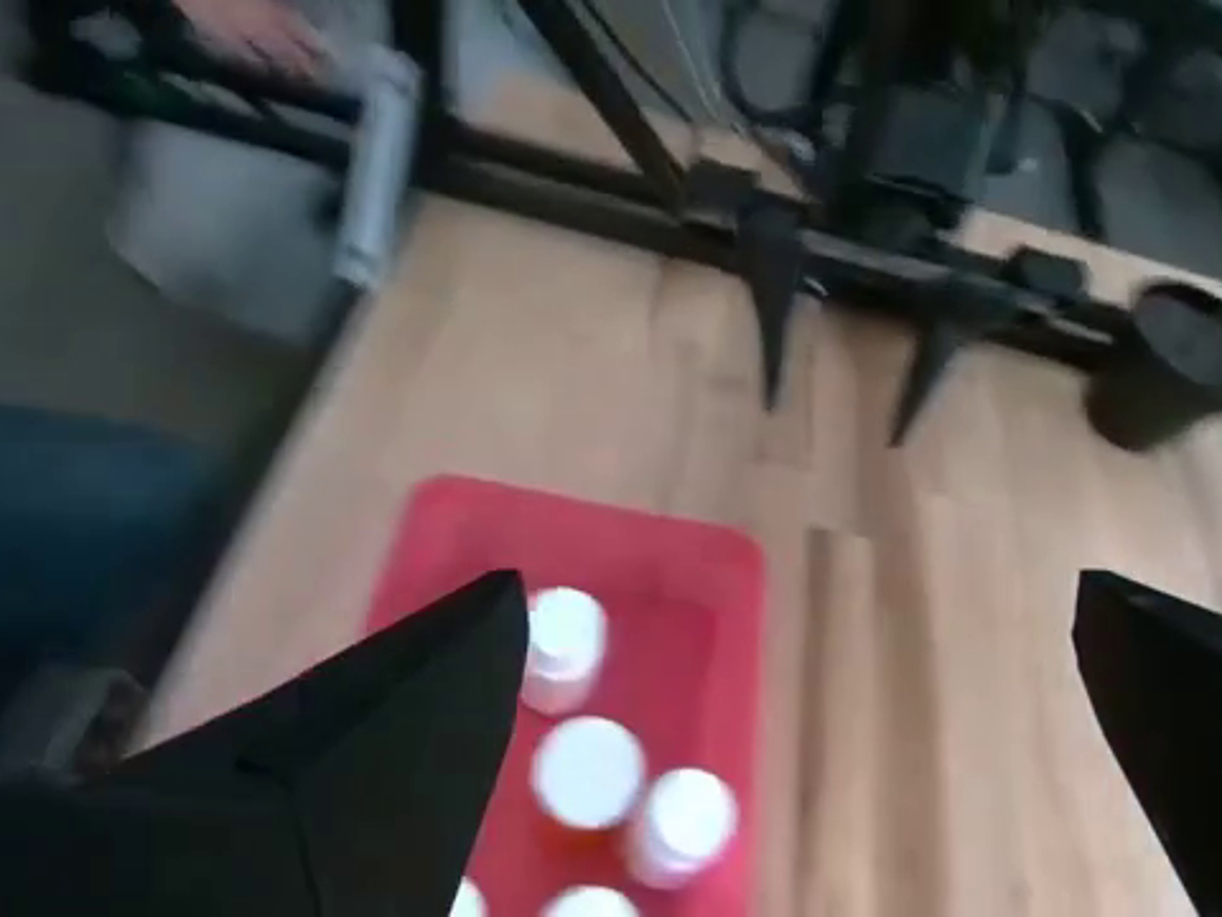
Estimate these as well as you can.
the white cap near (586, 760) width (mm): 47
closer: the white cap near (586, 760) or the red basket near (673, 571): white cap
